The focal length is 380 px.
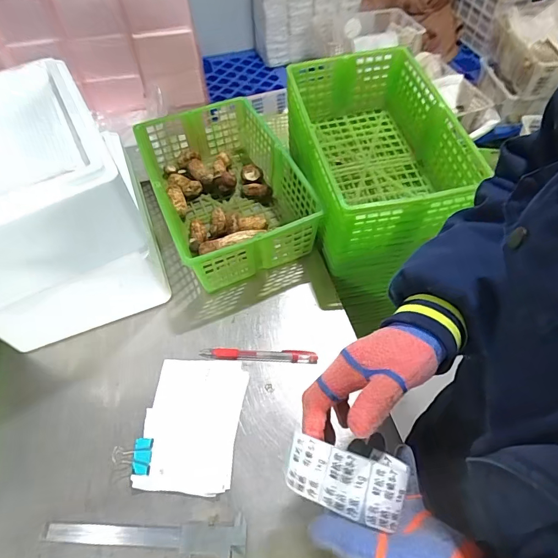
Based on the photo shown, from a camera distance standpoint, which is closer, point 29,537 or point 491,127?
point 29,537

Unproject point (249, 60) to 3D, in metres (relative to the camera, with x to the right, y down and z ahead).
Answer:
(-0.159, -1.156, 2.022)

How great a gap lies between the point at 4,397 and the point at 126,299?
20.3 centimetres

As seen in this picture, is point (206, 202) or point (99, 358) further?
point (206, 202)

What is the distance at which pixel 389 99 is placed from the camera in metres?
0.718

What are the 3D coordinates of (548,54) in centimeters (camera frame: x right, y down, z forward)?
(100.9, -84.0, 143.0)

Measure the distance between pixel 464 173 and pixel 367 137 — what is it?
8.07 inches

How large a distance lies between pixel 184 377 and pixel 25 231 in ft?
0.841

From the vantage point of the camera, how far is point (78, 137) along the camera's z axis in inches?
17.19

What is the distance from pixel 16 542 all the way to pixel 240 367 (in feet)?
1.005

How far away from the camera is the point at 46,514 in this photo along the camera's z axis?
0.432 m

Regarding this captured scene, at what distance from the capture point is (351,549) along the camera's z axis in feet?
0.800

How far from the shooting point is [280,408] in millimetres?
490

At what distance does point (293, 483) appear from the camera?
0.291 metres

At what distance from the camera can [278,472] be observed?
1.469 feet

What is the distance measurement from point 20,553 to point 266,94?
164.4cm

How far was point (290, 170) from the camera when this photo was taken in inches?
24.05

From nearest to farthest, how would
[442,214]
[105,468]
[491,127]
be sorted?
[105,468]
[442,214]
[491,127]

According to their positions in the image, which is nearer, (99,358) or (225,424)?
(225,424)

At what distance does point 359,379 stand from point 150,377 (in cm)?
33.3

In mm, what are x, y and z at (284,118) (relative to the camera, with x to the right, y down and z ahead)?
(20, -600, 1432)

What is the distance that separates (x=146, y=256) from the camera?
19.65 inches

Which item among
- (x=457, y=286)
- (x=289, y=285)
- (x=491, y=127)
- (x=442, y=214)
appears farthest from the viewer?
(x=491, y=127)
